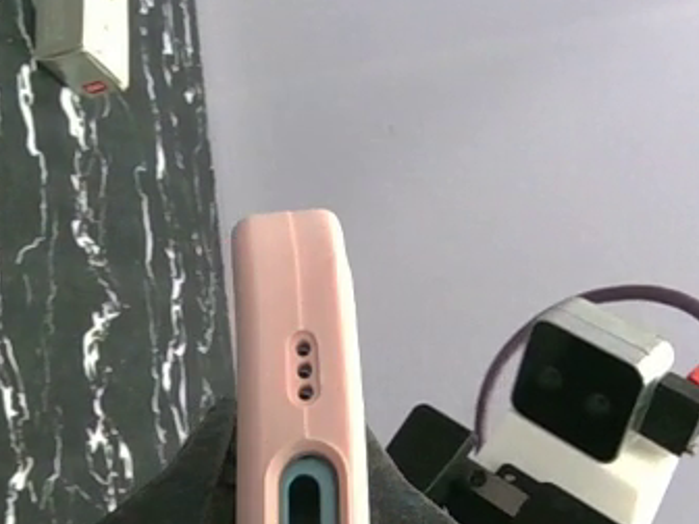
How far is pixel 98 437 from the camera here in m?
0.521

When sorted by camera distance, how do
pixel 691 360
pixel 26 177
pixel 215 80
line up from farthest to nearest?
1. pixel 215 80
2. pixel 691 360
3. pixel 26 177

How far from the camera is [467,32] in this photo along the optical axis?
0.778 metres

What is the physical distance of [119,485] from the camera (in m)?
0.539

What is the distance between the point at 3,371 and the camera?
17.31 inches

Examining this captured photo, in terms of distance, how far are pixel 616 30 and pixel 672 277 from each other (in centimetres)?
20.5

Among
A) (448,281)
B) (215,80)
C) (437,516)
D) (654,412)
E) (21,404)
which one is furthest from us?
(215,80)

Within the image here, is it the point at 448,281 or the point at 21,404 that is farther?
the point at 448,281

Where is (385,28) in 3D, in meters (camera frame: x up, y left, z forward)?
(0.201, -0.030, 0.795)

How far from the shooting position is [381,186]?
2.580ft

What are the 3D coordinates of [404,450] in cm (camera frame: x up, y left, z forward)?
(-6.1, -1.7, 28.8)

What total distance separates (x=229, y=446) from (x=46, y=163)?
432mm

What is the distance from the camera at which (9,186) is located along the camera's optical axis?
18.56 inches

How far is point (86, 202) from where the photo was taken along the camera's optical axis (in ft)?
1.801

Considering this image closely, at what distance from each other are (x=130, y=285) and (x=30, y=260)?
119mm

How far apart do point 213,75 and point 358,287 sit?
0.772ft

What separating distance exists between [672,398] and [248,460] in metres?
0.236

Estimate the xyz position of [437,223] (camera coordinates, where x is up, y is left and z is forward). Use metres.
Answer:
(0.032, -0.074, 0.772)

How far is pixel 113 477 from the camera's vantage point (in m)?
0.532

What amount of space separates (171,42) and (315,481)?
69.6 centimetres

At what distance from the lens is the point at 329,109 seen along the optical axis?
2.632 feet

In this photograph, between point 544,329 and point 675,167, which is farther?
point 675,167

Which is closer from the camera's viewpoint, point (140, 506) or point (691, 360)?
point (140, 506)
